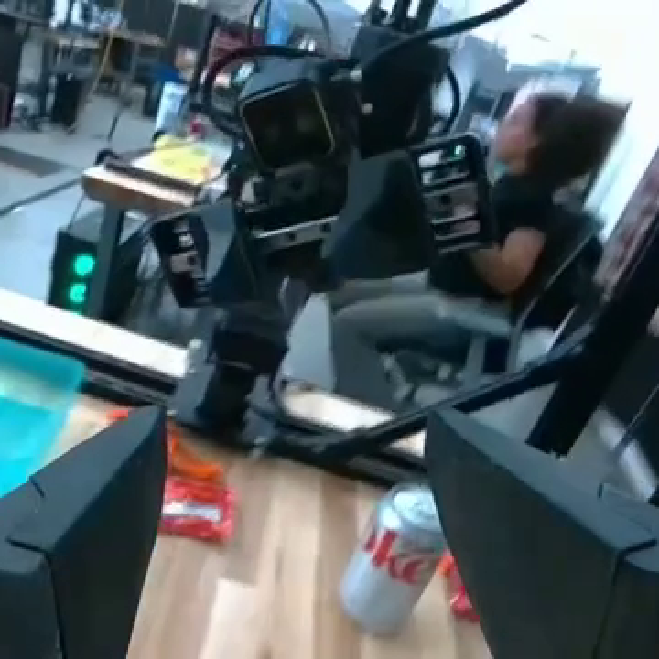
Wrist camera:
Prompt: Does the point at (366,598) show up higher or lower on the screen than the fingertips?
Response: The point at (366,598) is lower in the camera image.

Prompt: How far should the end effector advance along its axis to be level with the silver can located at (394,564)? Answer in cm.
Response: 29.4 centimetres forward.

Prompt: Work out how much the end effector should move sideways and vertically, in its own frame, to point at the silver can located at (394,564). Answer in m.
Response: Move 0.108 metres to the right and 0.287 metres down.

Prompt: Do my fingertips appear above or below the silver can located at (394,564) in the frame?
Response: The fingertips appear above the silver can located at (394,564) in the frame.

